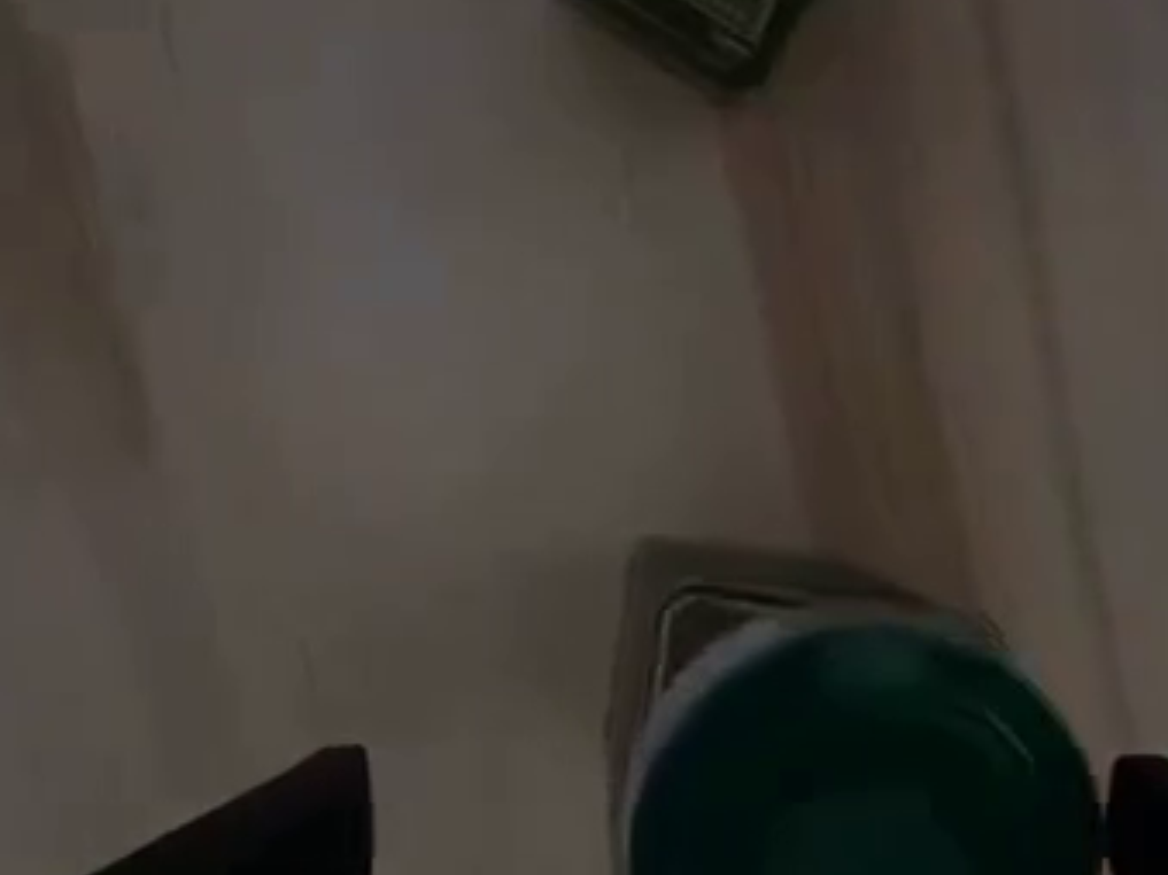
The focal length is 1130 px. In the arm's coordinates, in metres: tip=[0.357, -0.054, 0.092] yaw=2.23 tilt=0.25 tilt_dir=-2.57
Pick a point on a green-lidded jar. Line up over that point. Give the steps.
Green-lidded jar: at (849, 773)
Going straight down, the gripper lands at: (765, 792)
Gap right in the picture ≈ 0.007 m
Gap up in the picture ≈ 0.004 m
Picture right, in the arm's axes = (cos(yaw), sin(yaw)) = (cos(2.23), sin(2.23)) = (-0.612, 0.790)
Picture up, in the arm's axes = (-sin(yaw), cos(yaw)) = (-0.790, -0.612)
Move = gap right · picture right + gap up · picture up = 0.007 · (-0.612, 0.790) + 0.004 · (-0.790, -0.612) = (-0.007, 0.003) m
Goal = tip + move = (0.357, -0.054) + (-0.007, 0.003) = (0.350, -0.051) m
Length of the move = √((-0.007)² + 0.003²) = 0.008 m
Lined up before moving (within 0.02 m)? 0.008 < 0.02, so yes
